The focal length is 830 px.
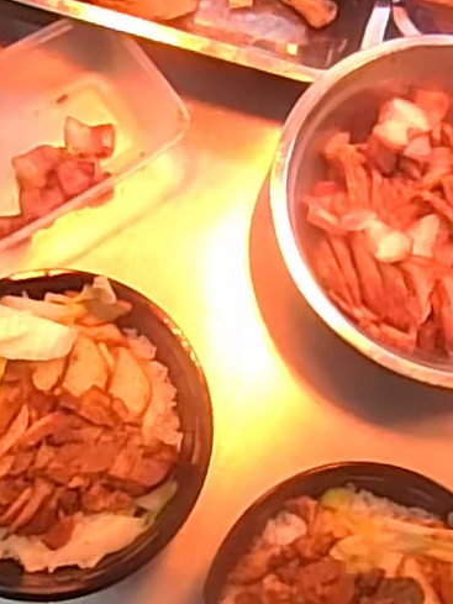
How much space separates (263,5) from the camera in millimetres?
591

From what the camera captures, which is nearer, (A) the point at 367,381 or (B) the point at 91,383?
(B) the point at 91,383

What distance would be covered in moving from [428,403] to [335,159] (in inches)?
6.60

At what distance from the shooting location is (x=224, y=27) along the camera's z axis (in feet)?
1.926

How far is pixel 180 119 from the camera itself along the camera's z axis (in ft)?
1.737

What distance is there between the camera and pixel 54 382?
45.5 cm

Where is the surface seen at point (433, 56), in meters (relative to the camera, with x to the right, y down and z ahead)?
(0.137, -0.163, 0.552)

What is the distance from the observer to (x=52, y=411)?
44.5cm

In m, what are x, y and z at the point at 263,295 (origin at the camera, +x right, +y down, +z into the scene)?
(0.024, -0.005, 0.549)

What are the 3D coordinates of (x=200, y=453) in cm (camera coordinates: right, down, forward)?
(-1.4, 7.9, 44.4)

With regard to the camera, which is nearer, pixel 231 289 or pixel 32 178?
pixel 32 178

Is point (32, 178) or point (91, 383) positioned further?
point (32, 178)

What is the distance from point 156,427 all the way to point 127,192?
0.174 meters

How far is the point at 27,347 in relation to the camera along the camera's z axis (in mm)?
445

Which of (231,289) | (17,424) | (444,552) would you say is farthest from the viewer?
(231,289)

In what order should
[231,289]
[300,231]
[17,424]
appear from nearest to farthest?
[17,424] → [300,231] → [231,289]

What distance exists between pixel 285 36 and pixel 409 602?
375 mm

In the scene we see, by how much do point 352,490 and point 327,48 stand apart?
30.6 cm

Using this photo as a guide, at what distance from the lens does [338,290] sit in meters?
0.510

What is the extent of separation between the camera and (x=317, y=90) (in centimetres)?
51.1

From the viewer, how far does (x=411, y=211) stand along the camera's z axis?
0.533 m

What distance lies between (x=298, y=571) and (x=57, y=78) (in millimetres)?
347

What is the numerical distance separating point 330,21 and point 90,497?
360mm
